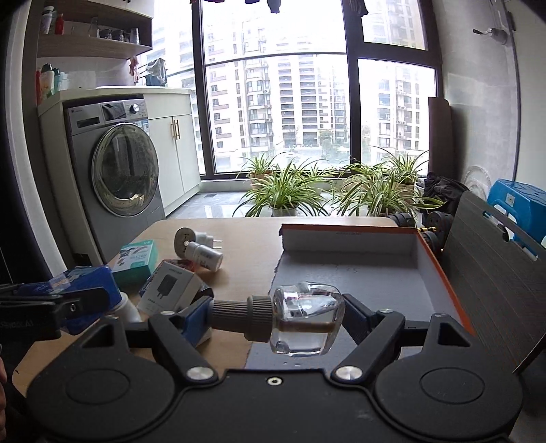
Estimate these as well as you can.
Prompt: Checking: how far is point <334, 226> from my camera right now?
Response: 391 millimeters.

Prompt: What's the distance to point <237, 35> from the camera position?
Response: 1501 millimeters.

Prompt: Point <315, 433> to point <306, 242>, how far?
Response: 375 millimeters.

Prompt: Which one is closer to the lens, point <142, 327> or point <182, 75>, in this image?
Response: Point <142, 327>.

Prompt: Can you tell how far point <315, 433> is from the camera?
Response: 37 millimeters.

